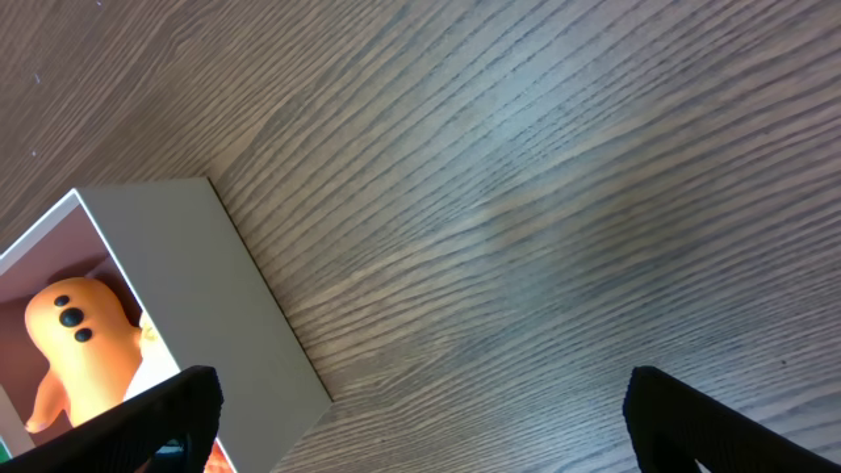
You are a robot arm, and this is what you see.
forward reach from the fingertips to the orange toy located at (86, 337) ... 0.174 m
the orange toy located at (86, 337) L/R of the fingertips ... Left
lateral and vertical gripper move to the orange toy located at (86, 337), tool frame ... Left 0.241 m / down 0.123 m
